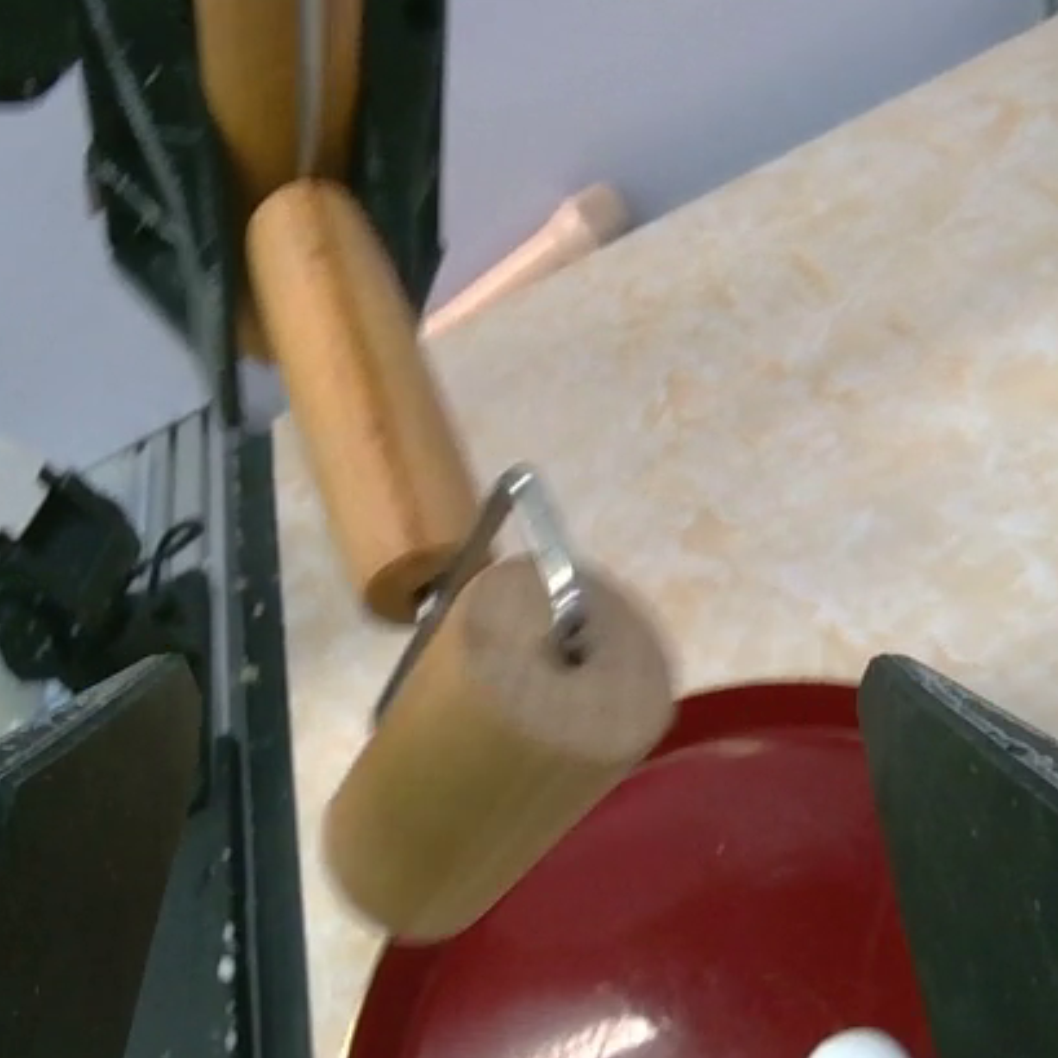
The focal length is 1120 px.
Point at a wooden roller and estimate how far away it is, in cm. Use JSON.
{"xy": [516, 728], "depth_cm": 12.8}
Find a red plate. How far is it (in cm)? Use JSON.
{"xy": [624, 1012], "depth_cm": 41.4}
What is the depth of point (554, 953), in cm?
44.2
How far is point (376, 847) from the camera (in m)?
0.15
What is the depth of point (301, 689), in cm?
61.9
